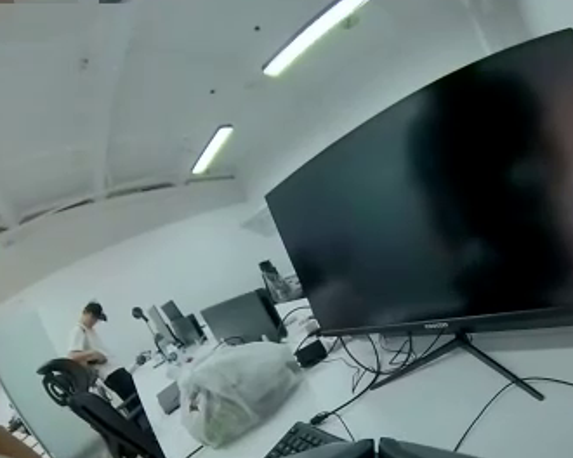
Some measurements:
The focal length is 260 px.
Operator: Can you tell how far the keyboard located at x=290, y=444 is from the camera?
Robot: 37.3 cm
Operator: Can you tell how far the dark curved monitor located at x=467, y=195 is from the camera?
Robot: 30.6 cm
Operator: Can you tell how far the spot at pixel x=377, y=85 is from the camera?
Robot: 305.2 cm
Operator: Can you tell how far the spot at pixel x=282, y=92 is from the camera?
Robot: 383.5 cm
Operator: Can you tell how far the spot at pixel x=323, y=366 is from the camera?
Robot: 66.7 cm
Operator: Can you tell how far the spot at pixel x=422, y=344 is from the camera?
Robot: 50.0 cm
